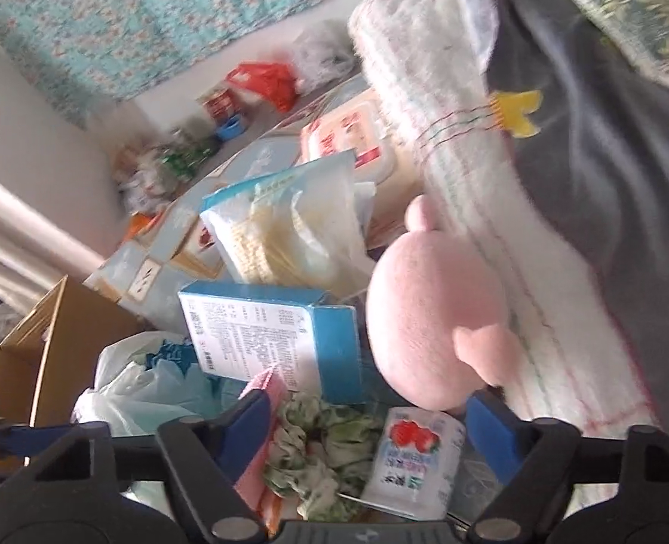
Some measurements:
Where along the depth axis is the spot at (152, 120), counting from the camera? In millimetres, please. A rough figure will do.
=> 1810 millimetres
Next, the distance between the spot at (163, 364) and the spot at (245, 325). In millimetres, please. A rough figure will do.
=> 104 millimetres
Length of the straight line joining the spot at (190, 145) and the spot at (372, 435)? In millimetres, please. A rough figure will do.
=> 1781 millimetres
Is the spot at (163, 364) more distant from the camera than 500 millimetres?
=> No
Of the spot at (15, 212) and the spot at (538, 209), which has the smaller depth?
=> The spot at (538, 209)
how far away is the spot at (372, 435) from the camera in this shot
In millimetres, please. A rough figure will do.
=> 246 millimetres
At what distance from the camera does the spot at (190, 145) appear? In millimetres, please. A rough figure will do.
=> 1782 millimetres
